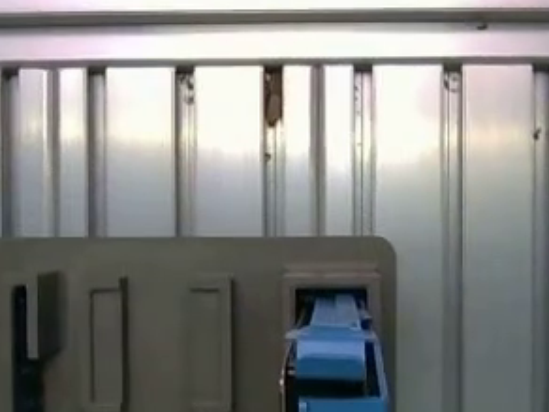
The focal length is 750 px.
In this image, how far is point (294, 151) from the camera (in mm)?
337

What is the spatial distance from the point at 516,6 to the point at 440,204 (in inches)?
3.69

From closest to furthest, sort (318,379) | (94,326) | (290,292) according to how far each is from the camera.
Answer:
(318,379), (290,292), (94,326)

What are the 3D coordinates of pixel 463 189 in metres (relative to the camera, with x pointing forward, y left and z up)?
(0.331, -0.085, 0.007)

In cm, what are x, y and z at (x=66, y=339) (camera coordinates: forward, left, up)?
(33.2, 9.1, -5.9)

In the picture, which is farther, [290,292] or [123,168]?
[123,168]

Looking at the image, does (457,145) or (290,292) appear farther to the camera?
(457,145)

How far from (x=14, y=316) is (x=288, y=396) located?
175 mm

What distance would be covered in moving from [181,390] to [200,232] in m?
0.070

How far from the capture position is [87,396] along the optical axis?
32.2 cm

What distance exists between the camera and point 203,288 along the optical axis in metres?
0.319

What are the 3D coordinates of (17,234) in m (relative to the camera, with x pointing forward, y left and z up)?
(0.347, 0.117, -0.013)

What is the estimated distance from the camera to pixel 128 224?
341 millimetres

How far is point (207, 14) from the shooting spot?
340 mm

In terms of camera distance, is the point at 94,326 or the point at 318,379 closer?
the point at 318,379

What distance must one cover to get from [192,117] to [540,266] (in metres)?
0.171

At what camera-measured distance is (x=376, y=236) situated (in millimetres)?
330

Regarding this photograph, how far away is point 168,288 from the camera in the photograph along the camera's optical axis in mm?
330

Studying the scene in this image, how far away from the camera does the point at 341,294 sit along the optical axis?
0.960ft

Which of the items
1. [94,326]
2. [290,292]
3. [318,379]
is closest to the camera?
[318,379]

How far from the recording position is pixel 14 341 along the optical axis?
1.023 ft

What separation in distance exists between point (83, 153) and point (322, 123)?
0.356 ft

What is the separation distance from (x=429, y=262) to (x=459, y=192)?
34 mm
